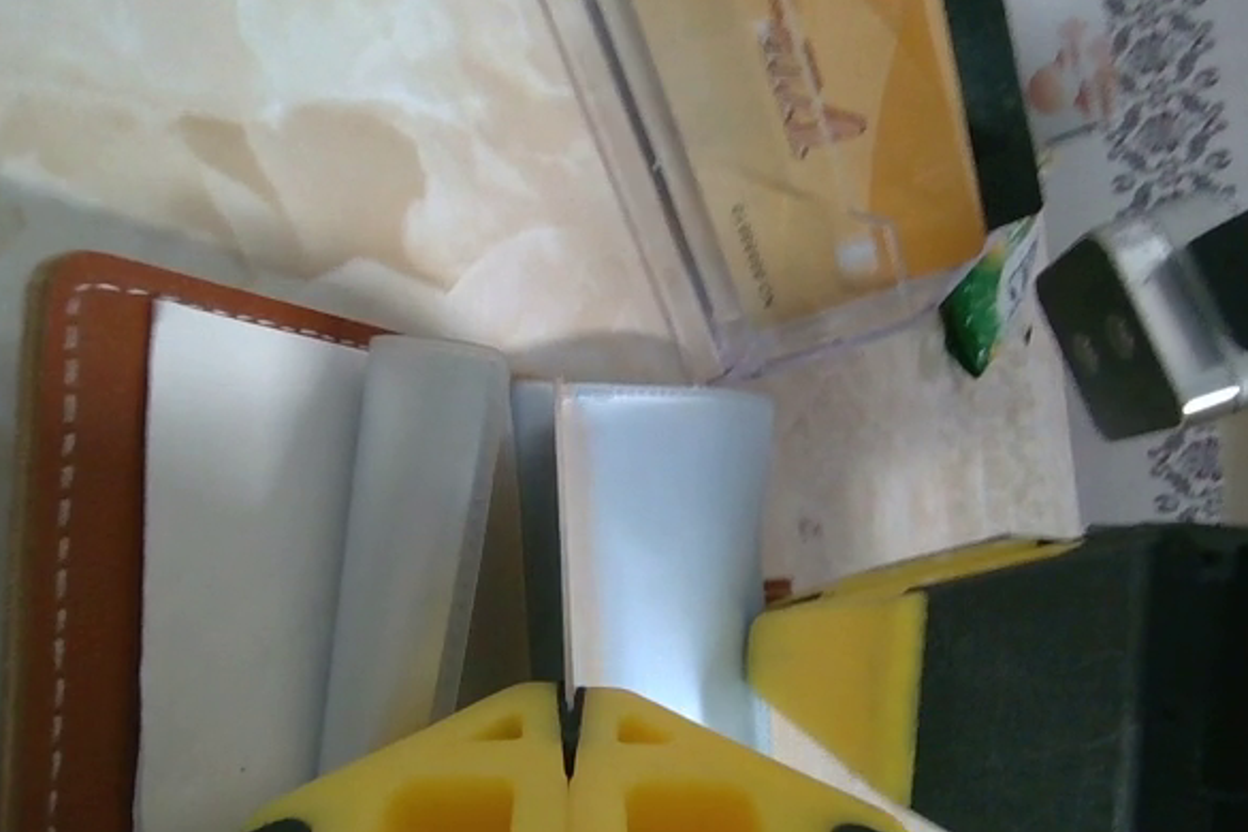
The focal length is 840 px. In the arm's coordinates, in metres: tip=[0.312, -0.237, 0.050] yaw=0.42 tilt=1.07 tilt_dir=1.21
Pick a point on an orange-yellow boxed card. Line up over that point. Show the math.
Orange-yellow boxed card: pixel (813, 101)
Going straight down, the gripper lands at: (453, 720)
Error right in the image ≈ 0.077 m
Error up in the image ≈ 0.119 m
Image right, in the arm's axes = (cos(yaw), sin(yaw)) = (cos(0.42), sin(0.42)) = (0.913, 0.408)
Image up, in the arm's axes = (-sin(yaw), cos(yaw)) = (-0.408, 0.913)
Move = error right · image right + error up · image up = 0.077 · (0.913, 0.408) + 0.119 · (-0.408, 0.913) = (0.022, 0.140) m
Goal = tip + move = (0.312, -0.237) + (0.022, 0.140) = (0.334, -0.097) m
Distance to move = √(0.022² + 0.140²) = 0.142 m
Lined up already (within 0.02 m)? 0.142 ≥ 0.02, so no
